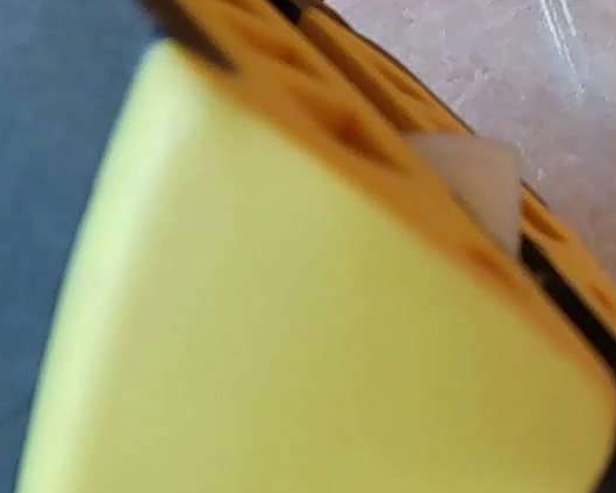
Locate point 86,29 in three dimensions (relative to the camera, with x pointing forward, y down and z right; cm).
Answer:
(4.9, -1.5, -1.5)

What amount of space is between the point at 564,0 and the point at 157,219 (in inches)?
18.36

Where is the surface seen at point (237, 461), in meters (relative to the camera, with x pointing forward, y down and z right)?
(0.046, 0.013, -0.004)

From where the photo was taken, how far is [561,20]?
1.432ft

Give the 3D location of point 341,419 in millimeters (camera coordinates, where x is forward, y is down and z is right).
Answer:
(46, 10, 2)

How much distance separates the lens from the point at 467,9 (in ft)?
1.614

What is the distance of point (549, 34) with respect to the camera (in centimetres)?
43.2

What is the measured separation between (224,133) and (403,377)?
0.018 metres

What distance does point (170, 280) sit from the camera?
0.044 m

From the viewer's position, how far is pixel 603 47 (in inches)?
15.72

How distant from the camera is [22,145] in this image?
52 mm

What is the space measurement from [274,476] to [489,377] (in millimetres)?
15

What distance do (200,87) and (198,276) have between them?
11 mm

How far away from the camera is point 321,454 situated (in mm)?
47

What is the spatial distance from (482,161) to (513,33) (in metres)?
0.414

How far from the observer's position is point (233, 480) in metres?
0.047

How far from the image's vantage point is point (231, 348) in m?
0.045
